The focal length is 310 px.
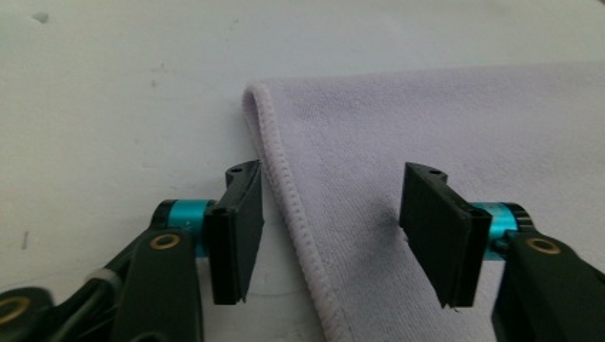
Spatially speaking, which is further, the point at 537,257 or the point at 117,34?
the point at 117,34

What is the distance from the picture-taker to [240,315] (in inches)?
3.58

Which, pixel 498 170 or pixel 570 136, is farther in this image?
pixel 570 136

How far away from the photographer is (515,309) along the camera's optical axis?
0.063 metres

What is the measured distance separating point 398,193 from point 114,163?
10.0 centimetres

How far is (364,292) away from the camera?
0.087 m

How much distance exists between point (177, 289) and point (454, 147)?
0.133m

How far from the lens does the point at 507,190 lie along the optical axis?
13.5cm

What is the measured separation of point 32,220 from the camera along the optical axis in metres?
0.091

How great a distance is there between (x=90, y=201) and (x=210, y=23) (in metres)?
0.107

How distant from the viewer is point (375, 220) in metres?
0.100

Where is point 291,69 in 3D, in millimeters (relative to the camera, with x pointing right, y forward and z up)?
(-6, 155, 51)

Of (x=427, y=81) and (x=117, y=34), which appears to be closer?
(x=117, y=34)

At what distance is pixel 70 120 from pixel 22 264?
5.2 centimetres

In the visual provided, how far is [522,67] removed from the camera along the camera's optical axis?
195mm

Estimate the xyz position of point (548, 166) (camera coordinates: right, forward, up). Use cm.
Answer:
(12.7, 15.9, 0.3)

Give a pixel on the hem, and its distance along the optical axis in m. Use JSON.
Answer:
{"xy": [286, 185], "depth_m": 0.094}

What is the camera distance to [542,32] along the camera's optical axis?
0.866 feet
